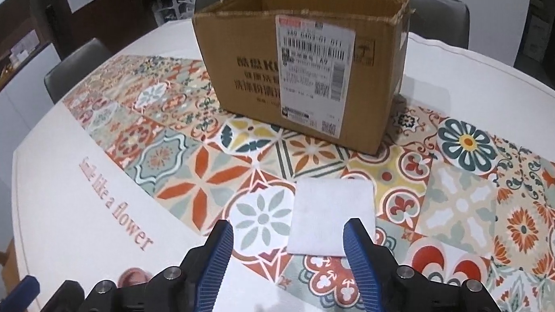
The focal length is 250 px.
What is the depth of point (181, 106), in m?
0.388
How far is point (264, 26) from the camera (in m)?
0.209
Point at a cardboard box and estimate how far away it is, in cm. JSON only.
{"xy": [311, 60], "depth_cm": 21.2}
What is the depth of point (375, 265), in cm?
8.2
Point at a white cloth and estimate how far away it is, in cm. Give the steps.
Pixel: (325, 204)
Edges: (292, 216), (374, 219)
Size in the image = sqrt((374 - 292)**2 + (219 - 216)**2) = 82 px
Real size ~ 7.8 cm
Depth = focal length * real size / size in the image = 250 * 7.8 / 82 = 23.8 cm
